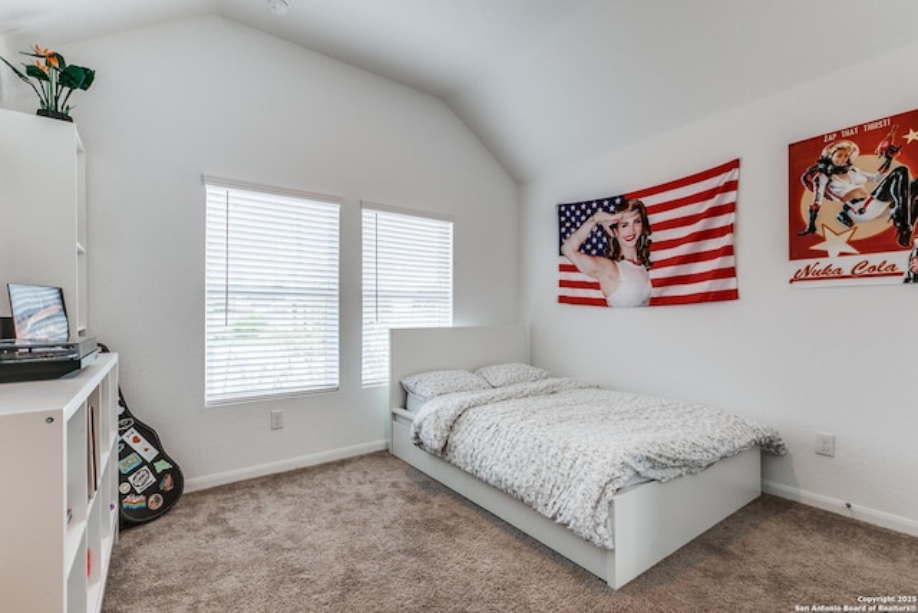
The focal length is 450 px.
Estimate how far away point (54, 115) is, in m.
1.92
